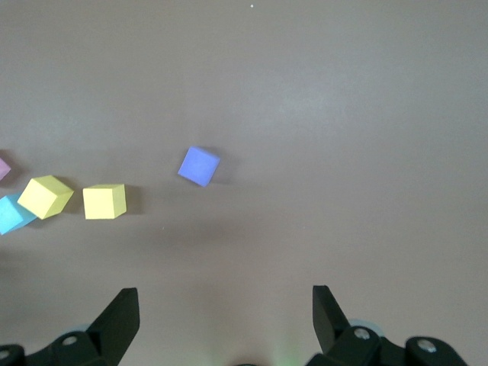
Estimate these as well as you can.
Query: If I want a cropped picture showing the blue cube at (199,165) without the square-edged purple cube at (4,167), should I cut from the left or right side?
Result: left
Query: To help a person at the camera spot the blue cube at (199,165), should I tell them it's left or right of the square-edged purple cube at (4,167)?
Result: right
